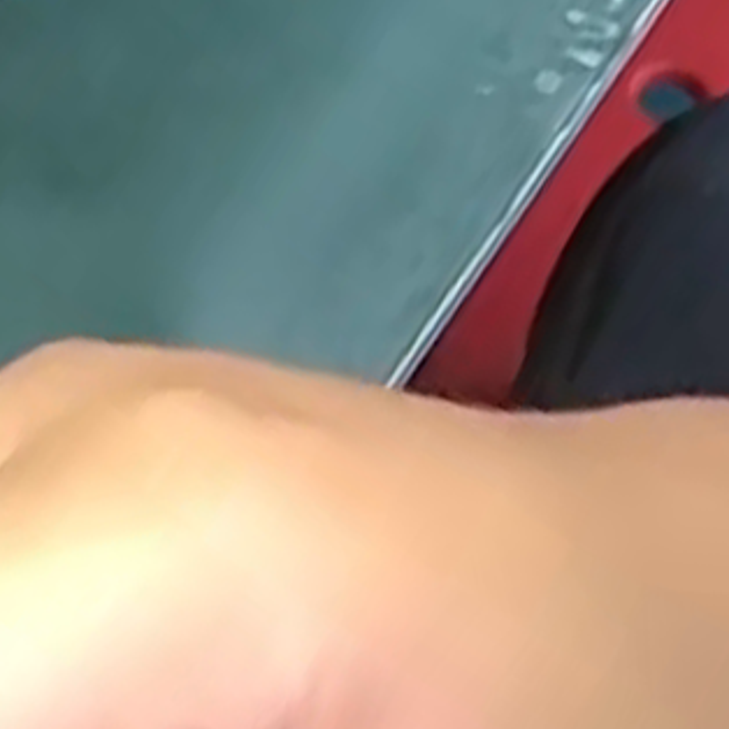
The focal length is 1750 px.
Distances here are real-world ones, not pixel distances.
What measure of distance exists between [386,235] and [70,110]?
0.263ft

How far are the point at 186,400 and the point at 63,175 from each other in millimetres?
264

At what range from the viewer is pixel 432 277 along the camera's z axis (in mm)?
393

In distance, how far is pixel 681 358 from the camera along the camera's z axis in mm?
497

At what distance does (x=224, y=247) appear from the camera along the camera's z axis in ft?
1.283

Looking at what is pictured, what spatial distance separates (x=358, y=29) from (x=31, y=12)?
8.0 cm

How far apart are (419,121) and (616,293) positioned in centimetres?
10.5

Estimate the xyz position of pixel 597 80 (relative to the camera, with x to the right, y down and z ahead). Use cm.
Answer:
(5.6, -6.8, 42.3)

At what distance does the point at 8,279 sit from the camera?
38.1cm

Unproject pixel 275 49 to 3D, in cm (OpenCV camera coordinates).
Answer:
(-2.1, -7.6, 41.9)

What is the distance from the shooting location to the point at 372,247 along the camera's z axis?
39.7 cm

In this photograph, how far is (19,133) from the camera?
40.0cm

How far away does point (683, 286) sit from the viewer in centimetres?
48.8

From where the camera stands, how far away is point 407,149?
40.9cm

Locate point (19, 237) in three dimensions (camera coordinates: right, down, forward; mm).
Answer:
(-77, -28, 388)

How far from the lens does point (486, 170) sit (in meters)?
0.408

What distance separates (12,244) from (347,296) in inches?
2.99
